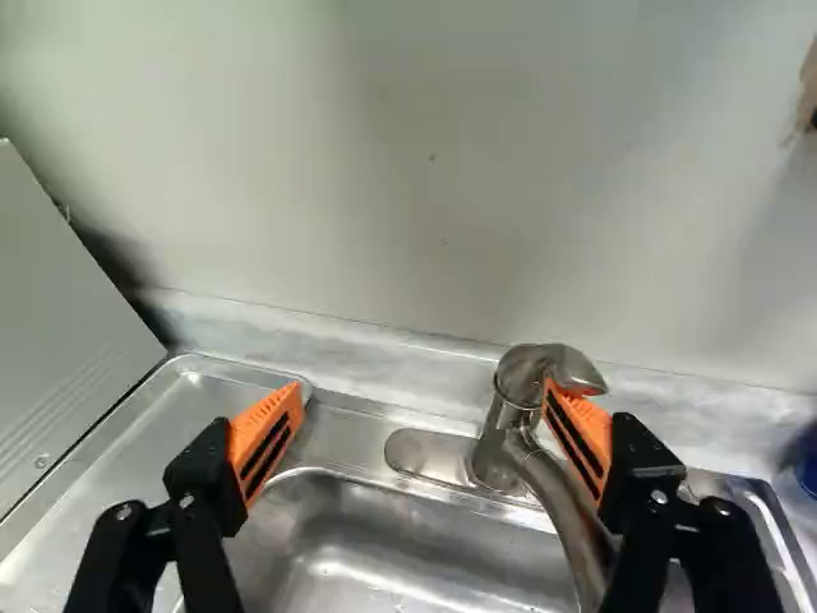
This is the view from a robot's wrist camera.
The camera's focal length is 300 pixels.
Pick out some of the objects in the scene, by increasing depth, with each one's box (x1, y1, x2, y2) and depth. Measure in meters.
- metal faucet: [470, 344, 614, 612], 0.238 m
- stainless steel sink: [0, 355, 813, 613], 0.406 m

